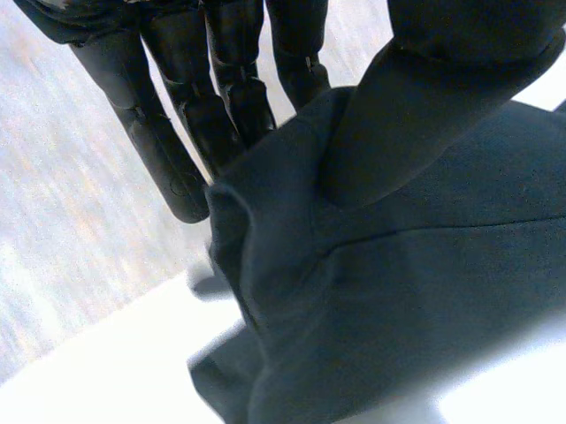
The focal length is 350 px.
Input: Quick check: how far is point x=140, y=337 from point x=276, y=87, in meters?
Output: 0.442 m
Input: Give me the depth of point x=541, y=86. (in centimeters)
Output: 65.8 cm
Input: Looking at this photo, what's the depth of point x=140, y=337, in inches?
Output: 17.3 in
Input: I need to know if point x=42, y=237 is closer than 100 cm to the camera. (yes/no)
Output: yes
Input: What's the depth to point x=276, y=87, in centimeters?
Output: 59.5 cm
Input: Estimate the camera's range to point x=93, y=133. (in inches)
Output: 20.2 in
